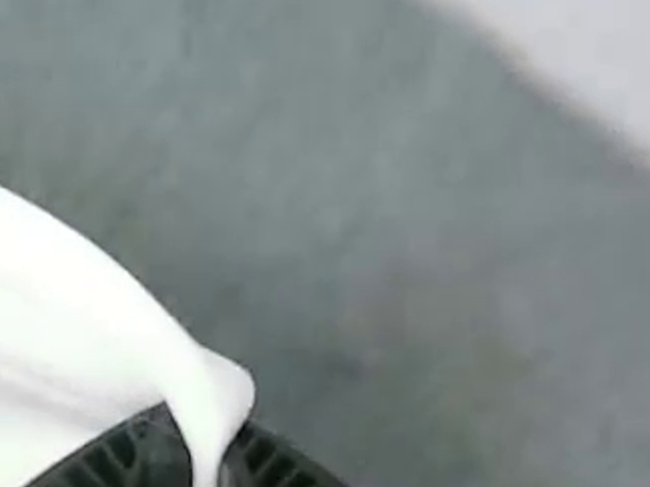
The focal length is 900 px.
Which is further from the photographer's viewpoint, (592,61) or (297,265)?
(592,61)

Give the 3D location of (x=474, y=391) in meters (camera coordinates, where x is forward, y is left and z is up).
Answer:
(0.418, -0.068, -0.068)

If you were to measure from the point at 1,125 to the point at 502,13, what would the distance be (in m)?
0.254

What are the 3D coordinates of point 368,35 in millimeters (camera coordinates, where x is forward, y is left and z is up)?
(449, -21, 102)

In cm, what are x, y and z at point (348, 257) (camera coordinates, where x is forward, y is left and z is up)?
(40.9, -1.0, -0.6)

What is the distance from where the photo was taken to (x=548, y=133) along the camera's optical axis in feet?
1.566

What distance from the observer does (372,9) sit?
1.493 feet

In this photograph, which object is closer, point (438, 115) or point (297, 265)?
point (297, 265)

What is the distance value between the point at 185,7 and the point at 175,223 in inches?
4.05

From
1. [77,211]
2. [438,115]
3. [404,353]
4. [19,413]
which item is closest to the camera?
[19,413]

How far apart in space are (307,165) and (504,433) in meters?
0.153

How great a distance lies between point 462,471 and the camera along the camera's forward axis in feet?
1.326

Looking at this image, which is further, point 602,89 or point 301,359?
point 602,89

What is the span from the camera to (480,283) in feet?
1.426

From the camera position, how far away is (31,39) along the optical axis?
1.232ft

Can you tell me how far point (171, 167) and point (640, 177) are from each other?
0.847 ft

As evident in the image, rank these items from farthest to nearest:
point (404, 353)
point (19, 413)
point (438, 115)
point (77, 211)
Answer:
point (438, 115) > point (404, 353) > point (77, 211) > point (19, 413)

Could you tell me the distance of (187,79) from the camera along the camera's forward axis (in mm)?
401

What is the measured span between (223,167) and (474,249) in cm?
12.9

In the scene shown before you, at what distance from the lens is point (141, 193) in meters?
0.378

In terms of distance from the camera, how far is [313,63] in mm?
431

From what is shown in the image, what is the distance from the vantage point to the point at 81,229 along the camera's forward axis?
0.363m

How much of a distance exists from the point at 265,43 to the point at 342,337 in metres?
0.141
